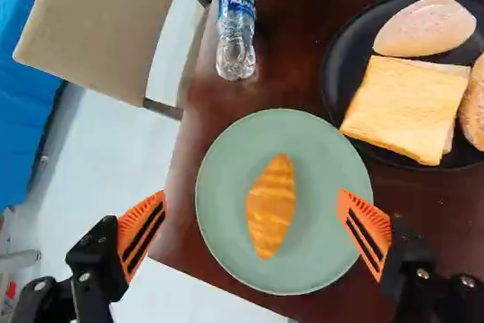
<question>Which has the larger distance to the camera, the round pale-green plate at pixel [324, 166] or the dark wooden tabletop at pixel [293, 53]?</question>
<answer>the dark wooden tabletop</answer>
<question>Please work out how wide the round pale-green plate at pixel [324, 166] is. Round it. Don't use digits.</question>
<answer>twenty-six centimetres</answer>
<question>What distance separates the round pale-green plate at pixel [324, 166] from the dark wooden tabletop at pixel [293, 53]? Round it. Don't use digits.</question>
<answer>twenty centimetres</answer>
